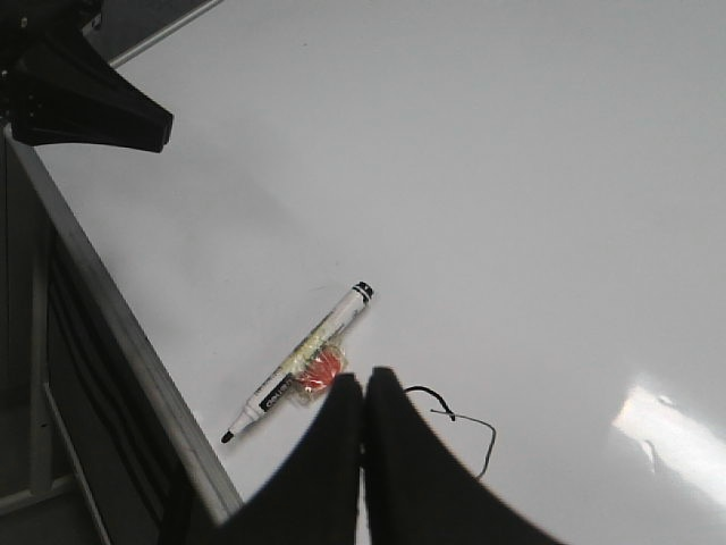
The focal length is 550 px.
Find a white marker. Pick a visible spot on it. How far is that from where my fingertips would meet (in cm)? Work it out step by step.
Where the fingertips would meet: at (370, 411), depth ≈ 11.7 cm
White marker: at (348, 307), depth ≈ 39.3 cm
Forward = object depth - fingertip depth = 39.3 - 11.7 = 27.6 cm
Right of the fingertips ≈ -1.4 cm
Down from the fingertips ≈ 0.1 cm
Distance = sqrt(forward^2 + right^2 + down^2) = sqrt(27.6^2 + (-1.4)^2 + 0.1^2) = 27.6 cm
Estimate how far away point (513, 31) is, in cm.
54.7
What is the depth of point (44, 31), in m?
0.271
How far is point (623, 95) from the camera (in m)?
0.466
